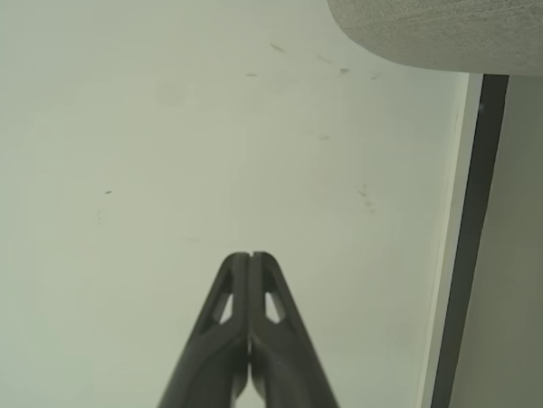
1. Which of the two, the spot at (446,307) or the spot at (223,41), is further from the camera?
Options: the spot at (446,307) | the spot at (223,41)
the spot at (446,307)
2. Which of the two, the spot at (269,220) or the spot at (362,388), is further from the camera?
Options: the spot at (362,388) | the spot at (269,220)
the spot at (362,388)
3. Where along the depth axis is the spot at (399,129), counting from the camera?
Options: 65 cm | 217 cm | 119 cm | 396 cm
65 cm
